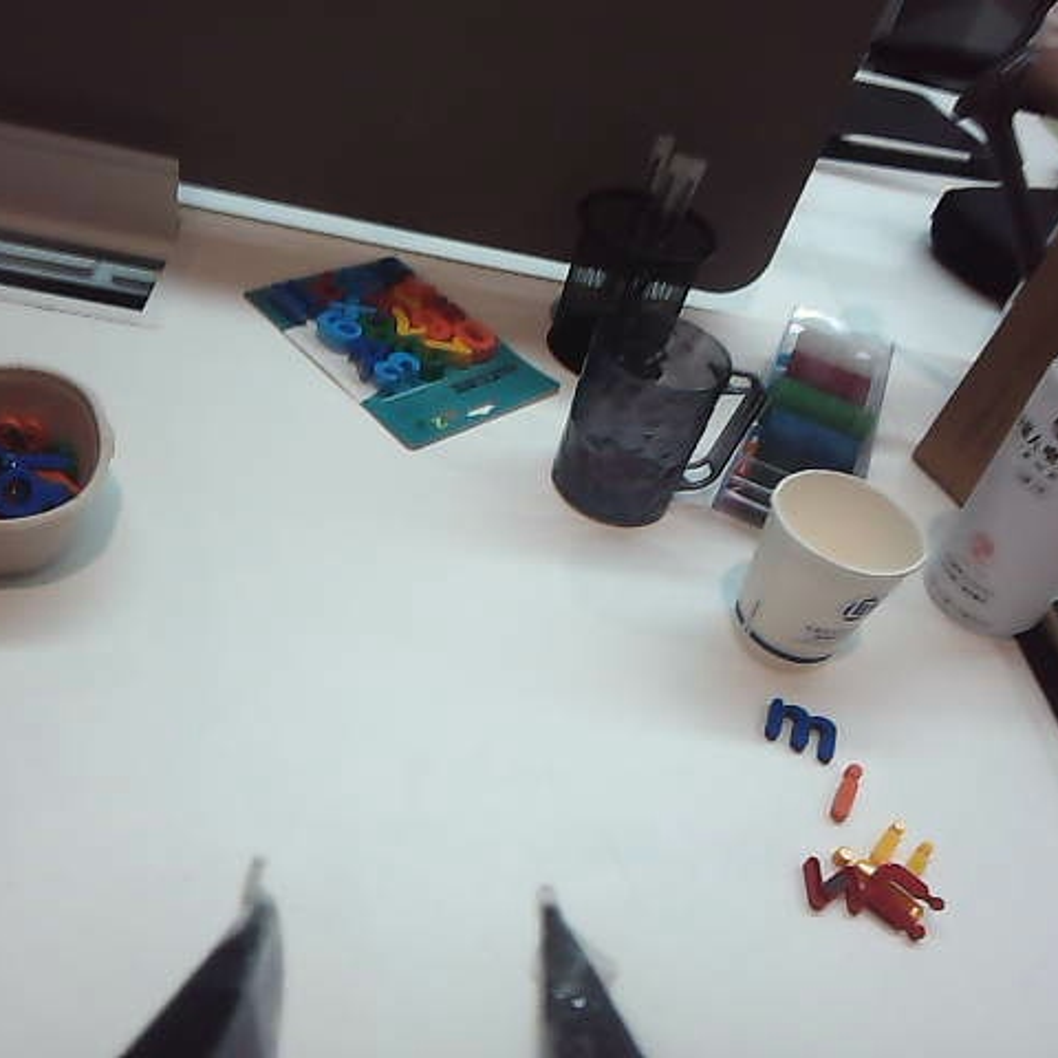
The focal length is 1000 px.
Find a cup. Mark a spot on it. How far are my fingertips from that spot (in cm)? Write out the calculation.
Where the fingertips would meet: at (401, 916), depth ≈ 9.6 cm
Cup: at (814, 527), depth ≈ 50.6 cm
Ahead = object depth - fingertip depth = 50.6 - 9.6 = 41.0 cm
Right of the fingertips ≈ 17.0 cm
Down from the fingertips ≈ -3.6 cm
Straight-line distance = √(ahead² + right² + down²) = √(41.0² + 17.0² + (-3.6)²) = 44.5 cm
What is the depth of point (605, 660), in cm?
49.7
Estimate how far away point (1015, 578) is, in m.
0.54
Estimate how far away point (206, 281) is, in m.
0.66
